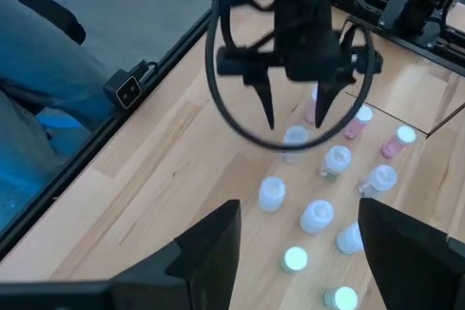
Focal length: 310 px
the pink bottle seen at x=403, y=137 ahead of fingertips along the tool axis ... 0.328 metres
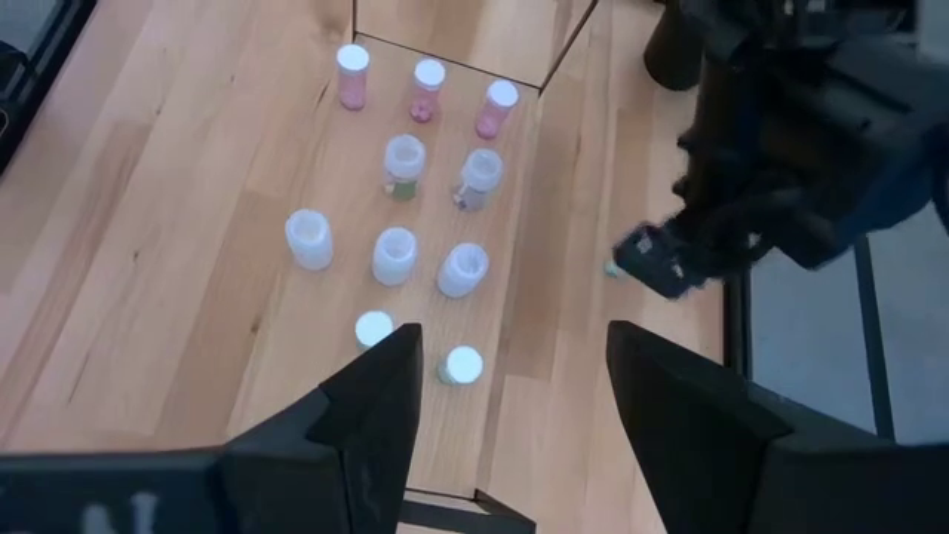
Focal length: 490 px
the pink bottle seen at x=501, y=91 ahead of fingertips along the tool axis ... 0.363 metres
